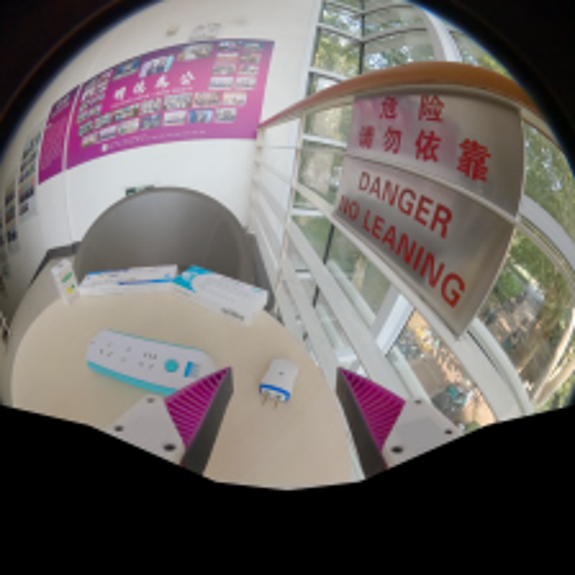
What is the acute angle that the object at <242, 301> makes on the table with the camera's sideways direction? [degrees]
Around 20 degrees.
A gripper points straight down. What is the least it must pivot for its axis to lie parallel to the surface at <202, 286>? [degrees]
Around 84 degrees.
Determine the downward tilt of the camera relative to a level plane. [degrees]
Around 35 degrees.
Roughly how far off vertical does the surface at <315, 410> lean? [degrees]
Around 90 degrees.
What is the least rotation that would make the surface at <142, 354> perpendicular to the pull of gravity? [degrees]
Around 0 degrees.
